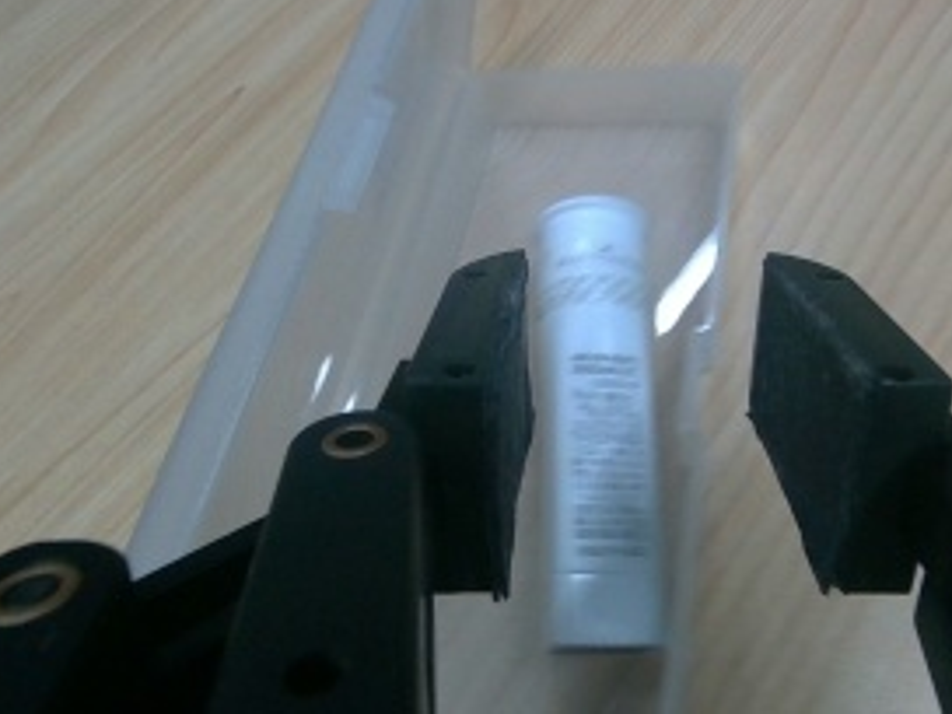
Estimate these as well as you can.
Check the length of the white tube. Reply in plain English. It's about 8.3cm long.
